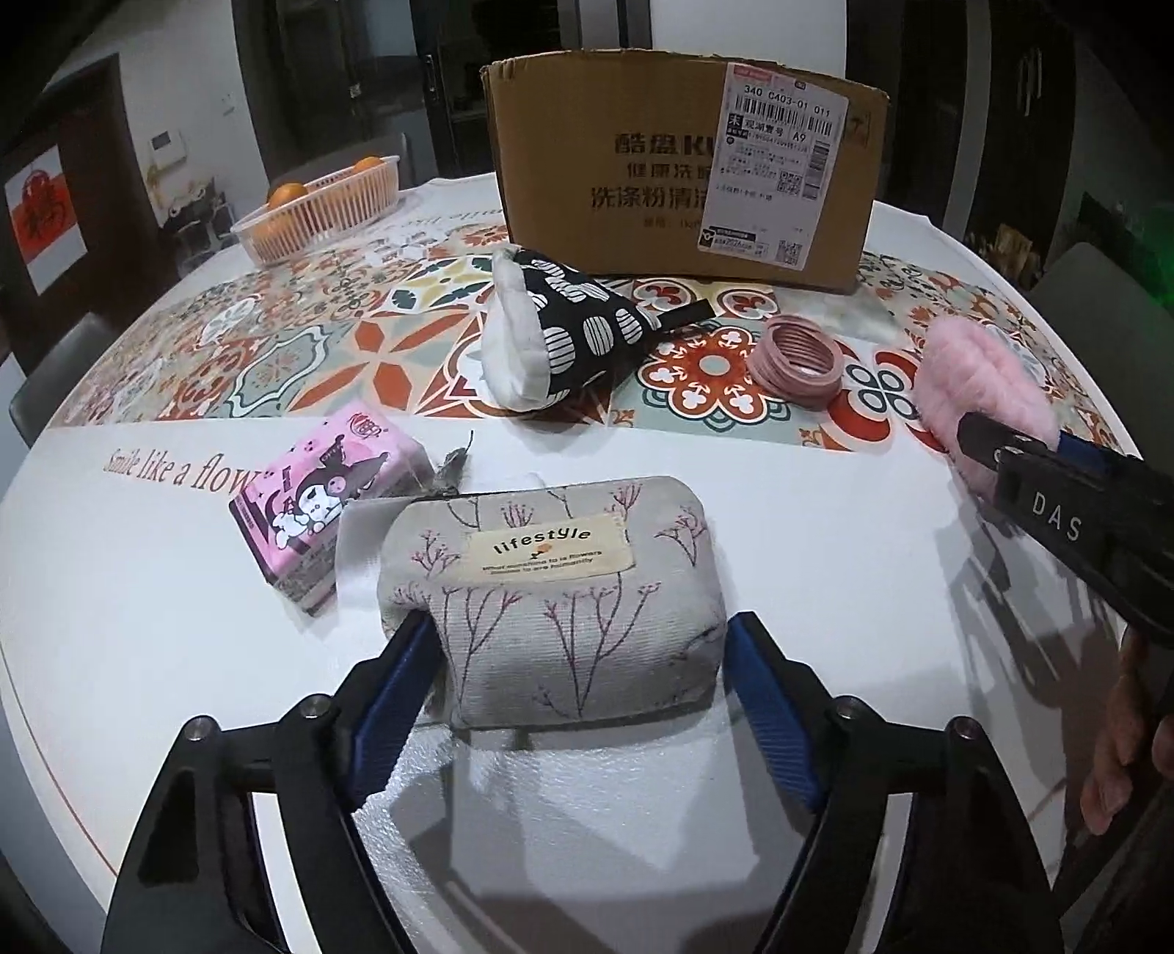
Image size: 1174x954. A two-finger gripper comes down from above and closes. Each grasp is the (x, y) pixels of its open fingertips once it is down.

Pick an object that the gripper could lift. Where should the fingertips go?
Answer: [[729, 349], [858, 396]]

